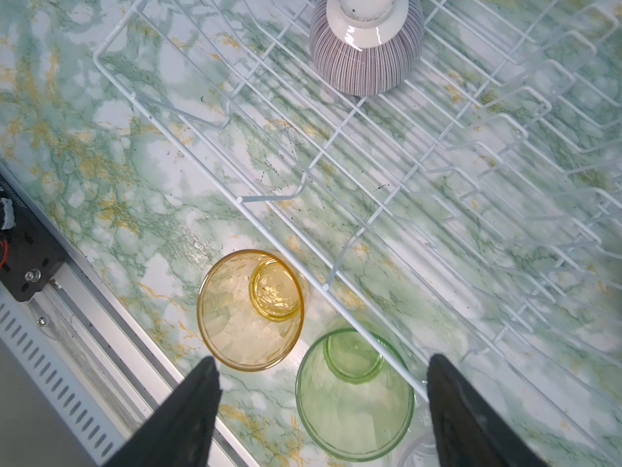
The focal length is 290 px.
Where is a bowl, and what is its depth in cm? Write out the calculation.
Pixel: (366, 28)
Edges: (312, 18), (422, 38)
Size in the image = sqrt((422 - 312)^2 + (38 - 18)^2) = 112 px
Real size: about 9.8 cm
Distance = focal length * real size / size in the image = 290 * 9.8 / 112 = 25.4 cm
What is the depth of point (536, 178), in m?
0.291
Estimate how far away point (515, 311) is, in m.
0.281
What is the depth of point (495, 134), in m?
0.299
